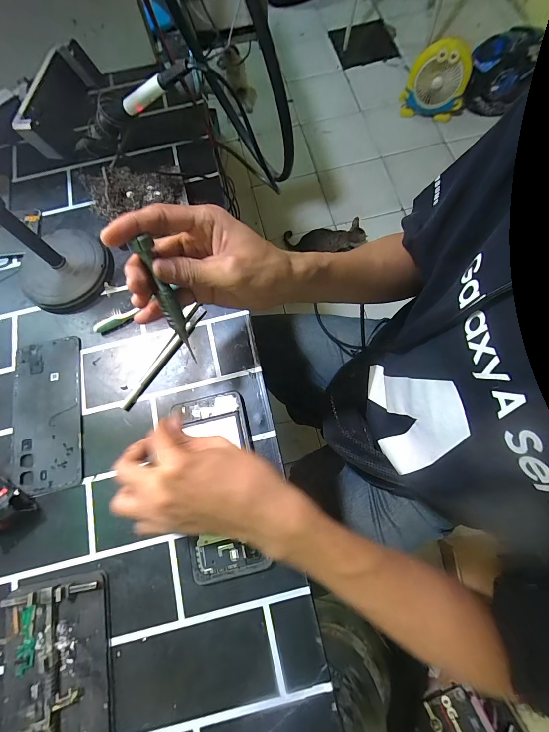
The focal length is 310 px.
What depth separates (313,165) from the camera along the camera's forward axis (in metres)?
1.459

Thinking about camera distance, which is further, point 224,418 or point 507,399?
point 224,418

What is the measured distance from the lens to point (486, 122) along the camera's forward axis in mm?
1423

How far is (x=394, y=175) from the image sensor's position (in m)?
1.386

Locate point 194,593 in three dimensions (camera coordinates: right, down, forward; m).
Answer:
(-0.072, 0.207, 0.283)

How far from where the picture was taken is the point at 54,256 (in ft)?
1.167

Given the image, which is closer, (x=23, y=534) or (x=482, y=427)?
(x=482, y=427)

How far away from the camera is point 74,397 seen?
34.0 cm

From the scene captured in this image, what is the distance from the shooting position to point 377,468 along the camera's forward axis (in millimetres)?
440

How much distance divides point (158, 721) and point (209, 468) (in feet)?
0.766

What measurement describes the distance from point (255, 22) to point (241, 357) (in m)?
0.773

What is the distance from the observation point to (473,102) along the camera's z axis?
1403mm

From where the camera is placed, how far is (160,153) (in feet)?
1.473

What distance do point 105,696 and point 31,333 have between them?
361mm

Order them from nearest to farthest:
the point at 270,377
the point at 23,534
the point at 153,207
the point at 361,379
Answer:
the point at 153,207
the point at 23,534
the point at 361,379
the point at 270,377

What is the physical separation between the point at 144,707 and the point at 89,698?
0.046 m

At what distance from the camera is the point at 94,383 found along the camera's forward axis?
1.134 ft

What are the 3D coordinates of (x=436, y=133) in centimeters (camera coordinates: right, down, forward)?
(74.5, -106.7, 143.3)

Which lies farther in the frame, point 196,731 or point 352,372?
point 352,372

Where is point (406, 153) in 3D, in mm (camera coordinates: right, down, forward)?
(601, -965, 1417)

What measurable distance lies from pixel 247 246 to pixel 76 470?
0.278 meters

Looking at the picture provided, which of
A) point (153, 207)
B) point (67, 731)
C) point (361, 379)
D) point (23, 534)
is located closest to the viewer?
point (153, 207)

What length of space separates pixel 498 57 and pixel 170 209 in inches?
72.38
